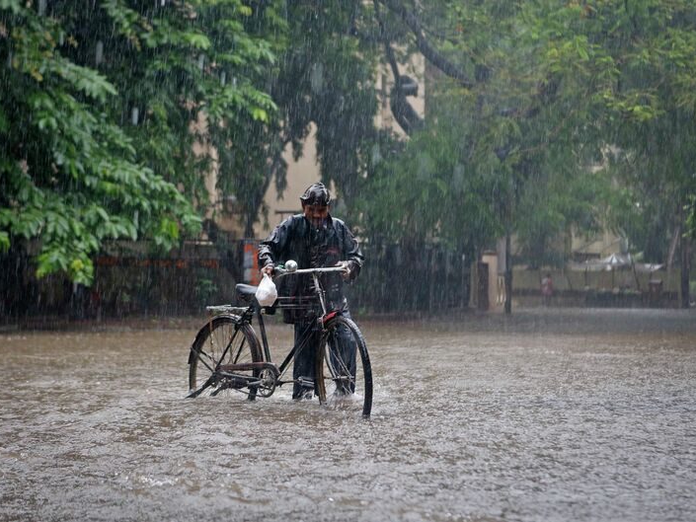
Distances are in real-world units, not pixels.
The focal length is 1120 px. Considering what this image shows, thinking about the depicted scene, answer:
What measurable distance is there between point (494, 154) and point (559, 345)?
8003mm

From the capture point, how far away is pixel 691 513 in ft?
15.9

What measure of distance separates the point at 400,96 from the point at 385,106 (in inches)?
23.3

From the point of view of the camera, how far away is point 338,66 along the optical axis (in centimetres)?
2601

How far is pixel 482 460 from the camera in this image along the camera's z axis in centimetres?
617

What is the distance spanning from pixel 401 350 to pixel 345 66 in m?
12.2

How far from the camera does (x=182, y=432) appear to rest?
718 cm

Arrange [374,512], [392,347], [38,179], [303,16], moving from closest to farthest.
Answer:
[374,512] < [392,347] < [38,179] < [303,16]

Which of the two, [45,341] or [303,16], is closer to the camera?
[45,341]

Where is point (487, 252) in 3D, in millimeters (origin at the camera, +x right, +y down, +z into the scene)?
(4766, -304, 38245)

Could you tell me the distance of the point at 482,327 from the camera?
896 inches

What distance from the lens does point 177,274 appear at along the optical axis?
26.7 m

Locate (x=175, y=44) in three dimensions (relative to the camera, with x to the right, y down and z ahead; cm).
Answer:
(-308, -385, 1986)

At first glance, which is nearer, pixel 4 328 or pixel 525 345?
pixel 525 345

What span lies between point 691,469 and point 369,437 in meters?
1.99

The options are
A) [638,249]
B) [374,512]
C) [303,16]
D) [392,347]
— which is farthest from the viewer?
[638,249]

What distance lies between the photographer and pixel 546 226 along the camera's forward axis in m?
40.8

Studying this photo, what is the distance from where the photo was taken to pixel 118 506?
5.01m

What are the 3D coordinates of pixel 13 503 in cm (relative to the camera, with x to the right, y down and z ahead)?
(-153, 111, 509)

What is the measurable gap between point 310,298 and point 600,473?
3.42 m

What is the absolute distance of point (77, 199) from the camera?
1857cm

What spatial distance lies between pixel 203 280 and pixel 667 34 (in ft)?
38.8

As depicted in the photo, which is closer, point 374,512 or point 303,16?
point 374,512
